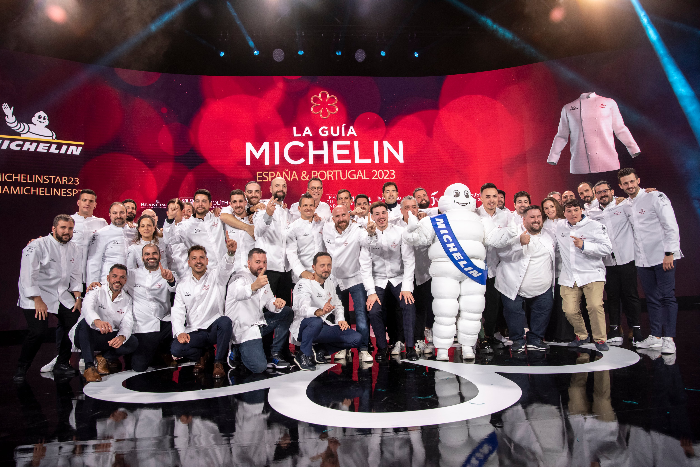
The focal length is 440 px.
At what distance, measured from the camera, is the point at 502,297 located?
427 cm

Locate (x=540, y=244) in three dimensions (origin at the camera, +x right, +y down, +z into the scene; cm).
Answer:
(181, 10, 418)

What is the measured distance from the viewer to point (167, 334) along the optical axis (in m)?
4.05

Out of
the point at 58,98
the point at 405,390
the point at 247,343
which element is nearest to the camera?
the point at 405,390

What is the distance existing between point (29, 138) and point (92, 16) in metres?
2.11

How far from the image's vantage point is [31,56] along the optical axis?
250 inches

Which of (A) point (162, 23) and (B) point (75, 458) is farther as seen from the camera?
(A) point (162, 23)

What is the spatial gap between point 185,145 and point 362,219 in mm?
3821

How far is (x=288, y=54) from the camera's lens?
7.50 meters

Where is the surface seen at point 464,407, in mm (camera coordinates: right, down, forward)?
(682, 1036, 2619)

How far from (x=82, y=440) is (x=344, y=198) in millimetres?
3239

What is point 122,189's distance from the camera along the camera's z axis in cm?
677

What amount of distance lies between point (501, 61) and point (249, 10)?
434cm

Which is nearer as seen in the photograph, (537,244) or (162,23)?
(537,244)

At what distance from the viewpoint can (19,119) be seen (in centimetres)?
629

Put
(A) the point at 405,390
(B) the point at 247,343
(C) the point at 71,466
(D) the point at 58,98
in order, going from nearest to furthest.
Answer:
(C) the point at 71,466 < (A) the point at 405,390 < (B) the point at 247,343 < (D) the point at 58,98

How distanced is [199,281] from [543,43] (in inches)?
275

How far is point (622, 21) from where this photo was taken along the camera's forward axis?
7.24 meters

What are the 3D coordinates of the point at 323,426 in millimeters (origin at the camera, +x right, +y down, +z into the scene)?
(-142, 1048, 2387)

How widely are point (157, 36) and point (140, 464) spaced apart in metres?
6.89

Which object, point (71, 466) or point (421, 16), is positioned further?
point (421, 16)

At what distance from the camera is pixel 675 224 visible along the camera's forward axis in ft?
13.6

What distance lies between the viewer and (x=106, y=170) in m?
6.71
